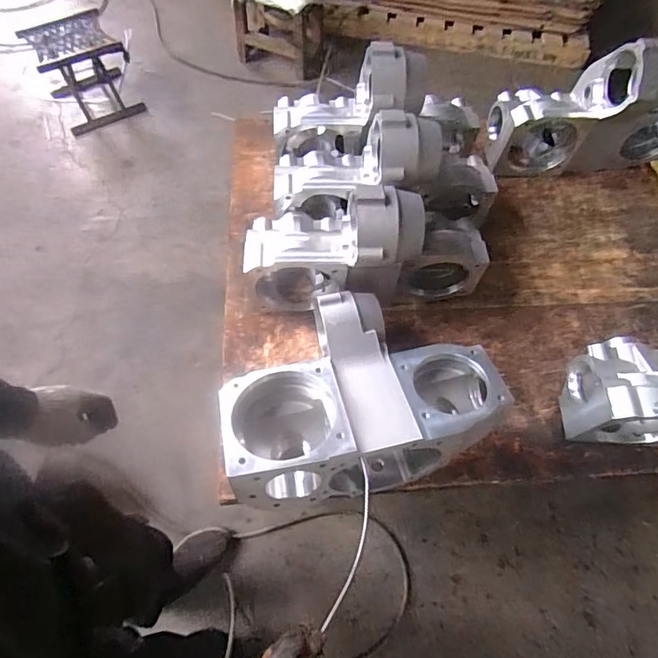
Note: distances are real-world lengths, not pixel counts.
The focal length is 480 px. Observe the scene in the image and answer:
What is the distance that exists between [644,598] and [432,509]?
0.547 meters

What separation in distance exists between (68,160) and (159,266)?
22.69 inches

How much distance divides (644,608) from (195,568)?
109.7cm

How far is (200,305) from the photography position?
1463 millimetres

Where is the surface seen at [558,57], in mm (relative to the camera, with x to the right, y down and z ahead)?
(961, -1138, 1947)

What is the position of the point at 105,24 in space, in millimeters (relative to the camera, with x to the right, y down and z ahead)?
(-990, -1352, 2109)

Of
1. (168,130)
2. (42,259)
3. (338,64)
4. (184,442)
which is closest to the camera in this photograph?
(184,442)

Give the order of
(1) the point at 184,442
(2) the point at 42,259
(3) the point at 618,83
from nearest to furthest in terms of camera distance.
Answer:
(3) the point at 618,83 → (1) the point at 184,442 → (2) the point at 42,259

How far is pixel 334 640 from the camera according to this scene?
1112 millimetres

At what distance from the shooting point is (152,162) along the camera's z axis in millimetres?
1719

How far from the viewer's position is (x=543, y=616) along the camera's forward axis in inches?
45.81

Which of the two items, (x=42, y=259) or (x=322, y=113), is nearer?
(x=322, y=113)

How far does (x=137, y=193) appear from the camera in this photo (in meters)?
1.662

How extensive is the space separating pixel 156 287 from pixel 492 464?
1112mm

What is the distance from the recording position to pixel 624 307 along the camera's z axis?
100.1 cm

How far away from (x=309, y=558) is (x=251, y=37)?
1909 millimetres

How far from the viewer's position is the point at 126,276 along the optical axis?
150.7 centimetres

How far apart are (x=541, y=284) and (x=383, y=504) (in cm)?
68.5

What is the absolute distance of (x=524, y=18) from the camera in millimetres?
1868

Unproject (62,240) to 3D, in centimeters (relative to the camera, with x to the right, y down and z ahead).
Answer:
(-86.4, -28.7, 156.2)

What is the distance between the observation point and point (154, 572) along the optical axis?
3.221 ft

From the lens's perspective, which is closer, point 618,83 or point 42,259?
point 618,83

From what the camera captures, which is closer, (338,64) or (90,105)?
(90,105)
